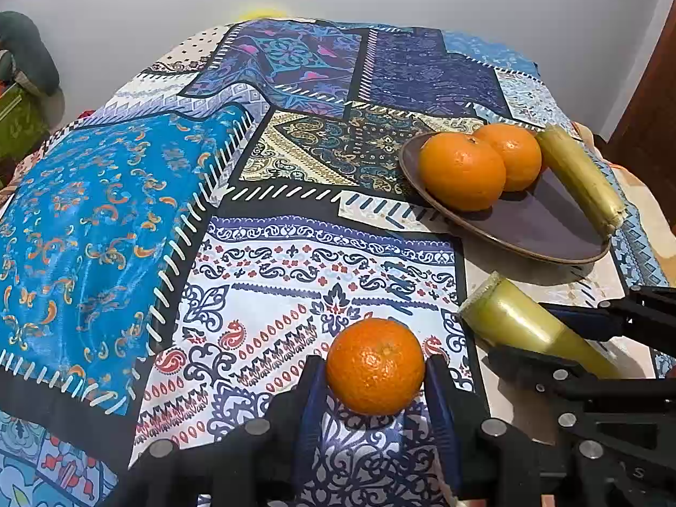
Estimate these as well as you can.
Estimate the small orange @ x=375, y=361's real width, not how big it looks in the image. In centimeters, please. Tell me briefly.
Edge to edge, the small orange @ x=375, y=361 spans 3.3 centimeters.

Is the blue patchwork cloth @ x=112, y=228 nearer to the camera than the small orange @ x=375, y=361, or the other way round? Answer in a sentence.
Looking at the small orange @ x=375, y=361 and the blue patchwork cloth @ x=112, y=228, the camera sits closer to the small orange.

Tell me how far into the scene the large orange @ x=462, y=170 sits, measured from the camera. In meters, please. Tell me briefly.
The large orange @ x=462, y=170 sits 0.200 meters from the camera.

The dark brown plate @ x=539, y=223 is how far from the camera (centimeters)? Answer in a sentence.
The camera is separated from the dark brown plate @ x=539, y=223 by 24.6 centimeters.

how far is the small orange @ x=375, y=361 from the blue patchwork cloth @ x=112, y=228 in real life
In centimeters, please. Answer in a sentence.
Between the blue patchwork cloth @ x=112, y=228 and the small orange @ x=375, y=361, the distance is 18.6 centimeters.

